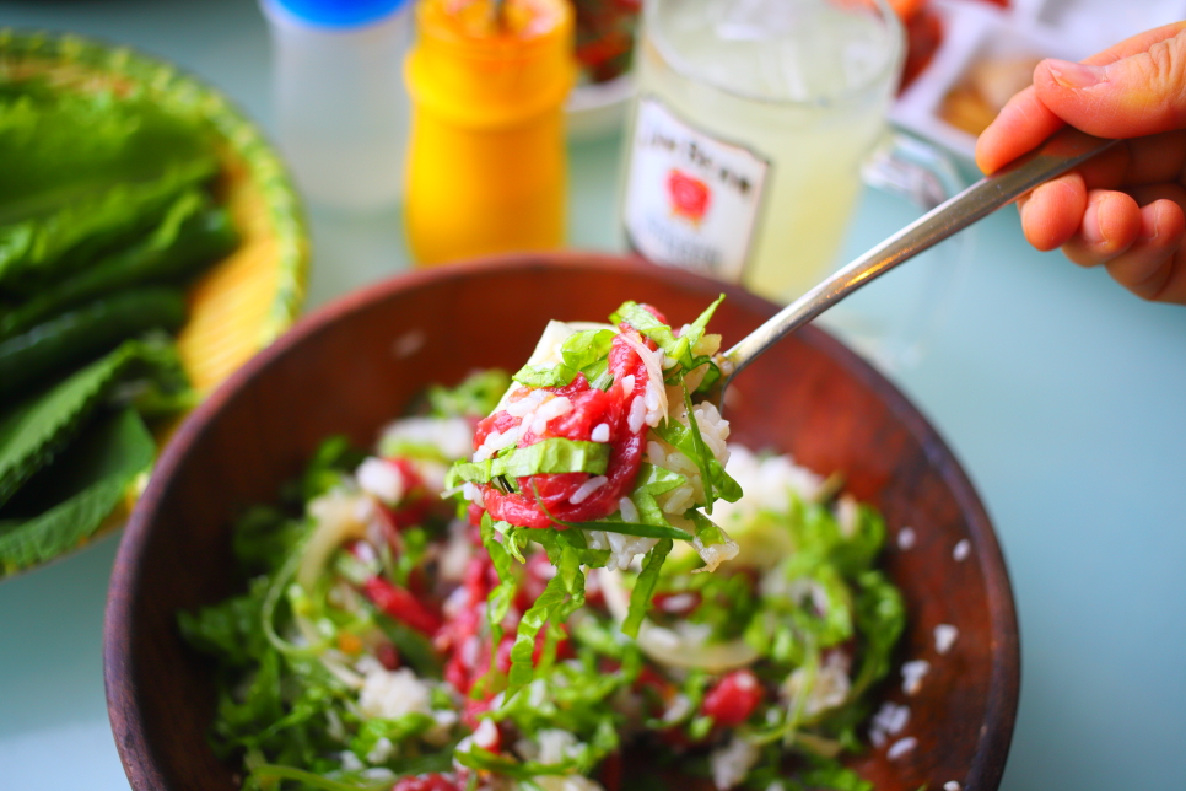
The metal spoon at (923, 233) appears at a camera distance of 0.340m.
